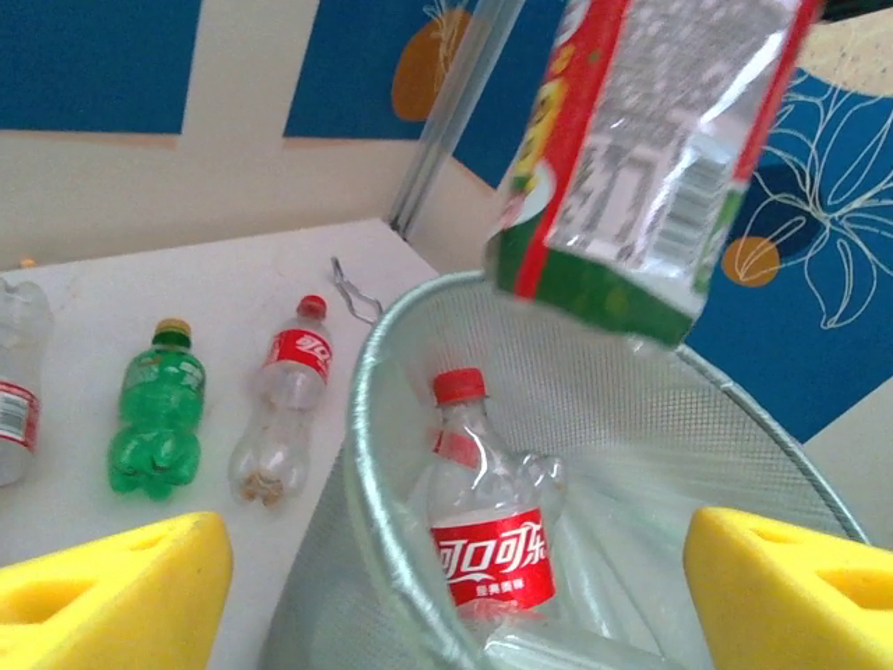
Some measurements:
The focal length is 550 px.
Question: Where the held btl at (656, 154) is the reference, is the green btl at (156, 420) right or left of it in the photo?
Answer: left

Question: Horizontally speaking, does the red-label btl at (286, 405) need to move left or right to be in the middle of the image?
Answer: right

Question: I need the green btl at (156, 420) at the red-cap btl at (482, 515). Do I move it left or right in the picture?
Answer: right

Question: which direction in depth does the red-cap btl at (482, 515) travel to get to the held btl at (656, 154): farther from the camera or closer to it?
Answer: closer

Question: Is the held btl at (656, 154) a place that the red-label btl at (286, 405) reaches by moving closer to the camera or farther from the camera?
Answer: closer

